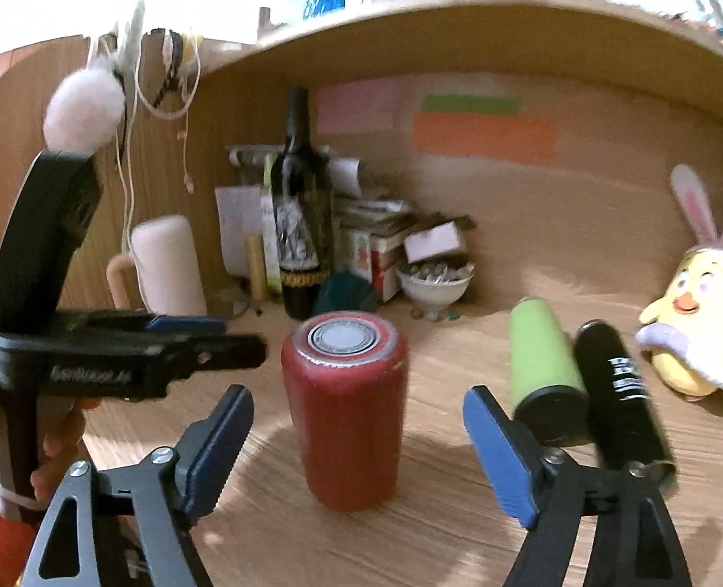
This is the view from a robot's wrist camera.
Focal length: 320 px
**the spot at pixel column 592, row 275 vs the spot at pixel column 537, row 365, which is further away**
the spot at pixel column 592, row 275

**Please report the distance between the lens and the black cylinder at column 621, row 395. I need it in inches.**
about 7.0 in

**Estimate how far from the lens the wooden desk at column 363, row 560 is. I need it in inches.**
about 5.6 in

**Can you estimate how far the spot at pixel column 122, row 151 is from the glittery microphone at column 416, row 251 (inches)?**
not visible

